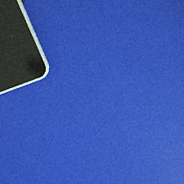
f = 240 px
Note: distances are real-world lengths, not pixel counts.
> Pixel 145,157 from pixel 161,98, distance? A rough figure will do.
About 7 centimetres
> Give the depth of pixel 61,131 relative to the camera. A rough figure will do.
About 24 centimetres
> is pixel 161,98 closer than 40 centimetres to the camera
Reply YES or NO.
YES
